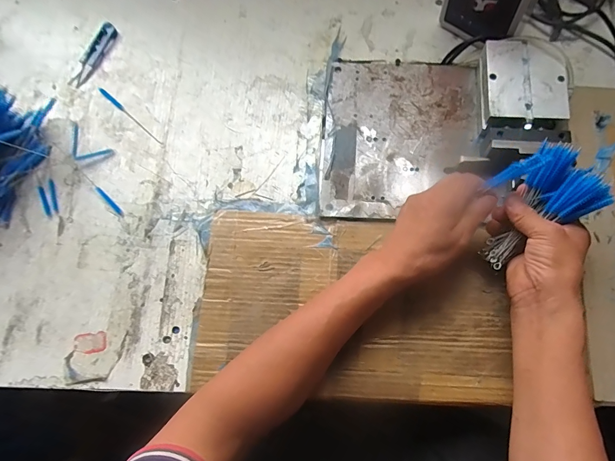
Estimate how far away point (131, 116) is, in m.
0.465
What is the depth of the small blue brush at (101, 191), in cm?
43.6
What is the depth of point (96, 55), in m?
0.479
